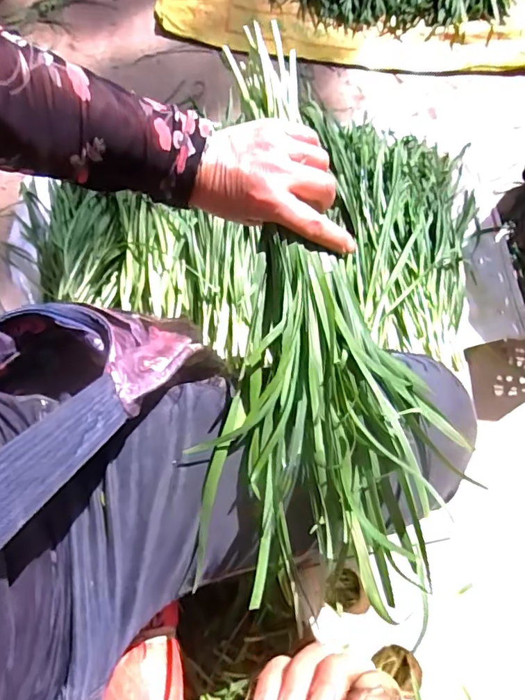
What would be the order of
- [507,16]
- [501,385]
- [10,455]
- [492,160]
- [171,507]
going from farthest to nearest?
[507,16], [492,160], [501,385], [171,507], [10,455]

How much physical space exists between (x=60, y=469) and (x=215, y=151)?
260mm

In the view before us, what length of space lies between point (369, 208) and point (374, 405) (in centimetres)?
44.0

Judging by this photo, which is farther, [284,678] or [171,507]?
[171,507]

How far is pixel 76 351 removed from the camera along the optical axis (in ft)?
1.334

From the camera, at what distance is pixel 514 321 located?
0.757m

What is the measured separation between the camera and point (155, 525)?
13.66 inches

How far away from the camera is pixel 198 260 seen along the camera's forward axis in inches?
24.85

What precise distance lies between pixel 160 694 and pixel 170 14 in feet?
3.888

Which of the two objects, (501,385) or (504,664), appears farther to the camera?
(501,385)

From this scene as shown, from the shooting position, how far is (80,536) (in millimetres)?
328

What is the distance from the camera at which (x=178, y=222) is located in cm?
68.2

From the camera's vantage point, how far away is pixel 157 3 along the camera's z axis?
1021 mm

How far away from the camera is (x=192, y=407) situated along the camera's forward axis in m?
0.369

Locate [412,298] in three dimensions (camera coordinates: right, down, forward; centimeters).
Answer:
(20.8, -7.1, 66.3)

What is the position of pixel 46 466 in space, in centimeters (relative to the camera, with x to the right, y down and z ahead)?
(-10.3, 5.5, 22.8)

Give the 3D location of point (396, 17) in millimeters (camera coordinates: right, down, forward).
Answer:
(289, -719, 1035)

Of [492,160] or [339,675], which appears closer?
[339,675]

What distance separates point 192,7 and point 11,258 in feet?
2.241

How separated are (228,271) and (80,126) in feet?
1.039

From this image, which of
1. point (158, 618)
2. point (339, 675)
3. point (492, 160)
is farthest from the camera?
point (492, 160)

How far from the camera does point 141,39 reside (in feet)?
3.304

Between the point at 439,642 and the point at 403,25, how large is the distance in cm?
115.1
